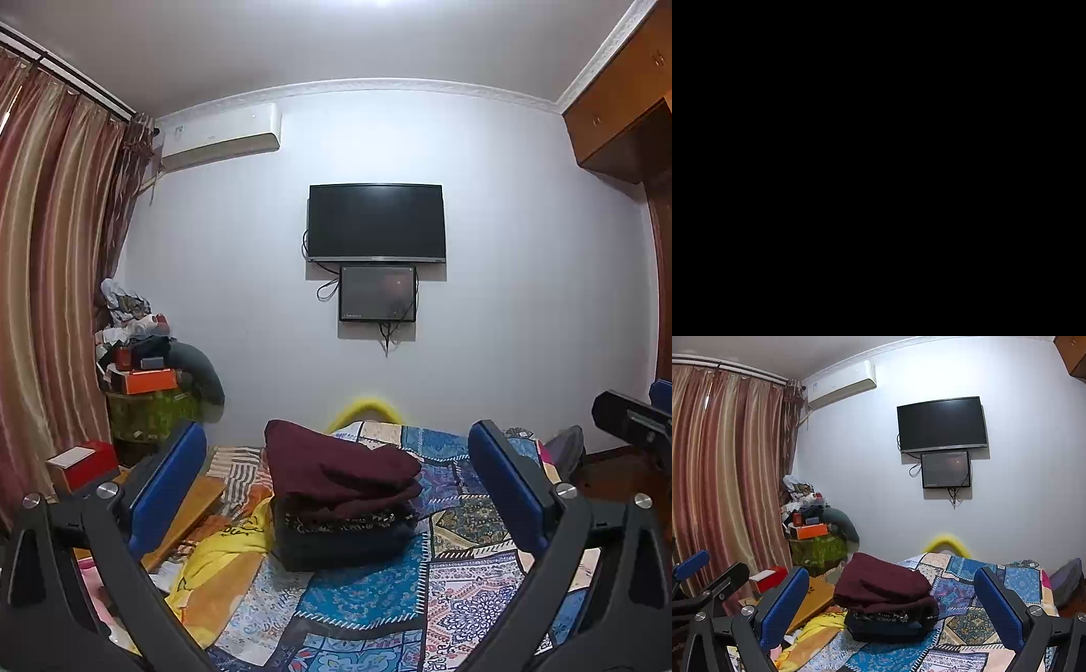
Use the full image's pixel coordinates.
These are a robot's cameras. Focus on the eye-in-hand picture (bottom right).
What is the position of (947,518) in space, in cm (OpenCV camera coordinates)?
(57.3, 12.1, 157.2)

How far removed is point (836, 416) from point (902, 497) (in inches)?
44.76

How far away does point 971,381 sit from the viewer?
131.9cm

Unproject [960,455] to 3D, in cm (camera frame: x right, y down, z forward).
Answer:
(62.6, -38.3, 139.8)

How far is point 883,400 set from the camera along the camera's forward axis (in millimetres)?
1696

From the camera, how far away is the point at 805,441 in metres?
2.16

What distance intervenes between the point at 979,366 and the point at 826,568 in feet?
7.56

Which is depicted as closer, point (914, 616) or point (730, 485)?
point (914, 616)

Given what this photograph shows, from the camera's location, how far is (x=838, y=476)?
198.7 cm

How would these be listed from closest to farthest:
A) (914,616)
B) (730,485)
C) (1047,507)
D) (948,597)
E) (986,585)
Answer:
(986,585)
(914,616)
(948,597)
(1047,507)
(730,485)

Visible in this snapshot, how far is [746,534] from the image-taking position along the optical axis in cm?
147.5

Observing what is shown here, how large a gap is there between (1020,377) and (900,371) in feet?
3.72

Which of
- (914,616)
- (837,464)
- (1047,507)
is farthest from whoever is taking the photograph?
(837,464)

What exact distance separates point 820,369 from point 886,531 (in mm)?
2049

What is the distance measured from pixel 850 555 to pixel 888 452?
44.22 inches

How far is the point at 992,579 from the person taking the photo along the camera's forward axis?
99 millimetres

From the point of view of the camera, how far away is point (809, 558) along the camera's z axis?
1680mm

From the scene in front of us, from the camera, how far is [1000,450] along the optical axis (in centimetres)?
131.1

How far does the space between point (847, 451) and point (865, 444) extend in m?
0.22

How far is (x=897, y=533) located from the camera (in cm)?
178.5

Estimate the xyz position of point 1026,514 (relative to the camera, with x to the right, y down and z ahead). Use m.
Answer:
(1.191, 0.068, 1.264)

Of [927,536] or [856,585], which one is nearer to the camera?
[856,585]

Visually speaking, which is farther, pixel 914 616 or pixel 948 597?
pixel 948 597
